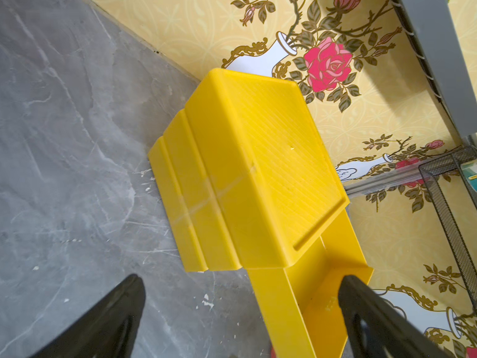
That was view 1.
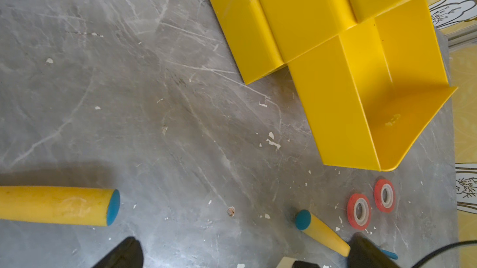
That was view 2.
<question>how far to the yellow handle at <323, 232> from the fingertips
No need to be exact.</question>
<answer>9 inches.</answer>
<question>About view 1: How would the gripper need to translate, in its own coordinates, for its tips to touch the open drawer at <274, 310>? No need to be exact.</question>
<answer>Right 2 inches, down 5 inches, forward 3 inches.</answer>
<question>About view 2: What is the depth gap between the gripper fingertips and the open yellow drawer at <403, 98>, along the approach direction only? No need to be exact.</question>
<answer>8 inches.</answer>
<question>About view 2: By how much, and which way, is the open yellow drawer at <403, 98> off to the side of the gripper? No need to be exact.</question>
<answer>Right 8 inches.</answer>
